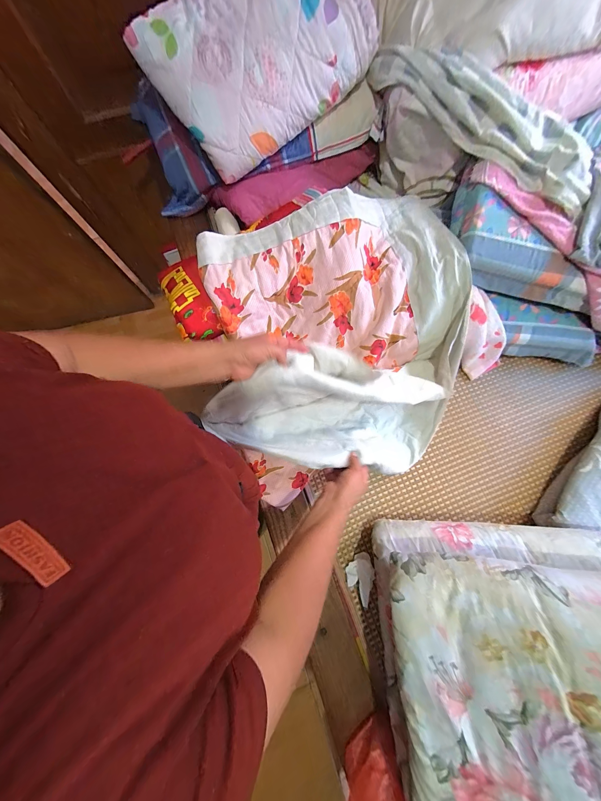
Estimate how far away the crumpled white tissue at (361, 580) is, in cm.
56.4
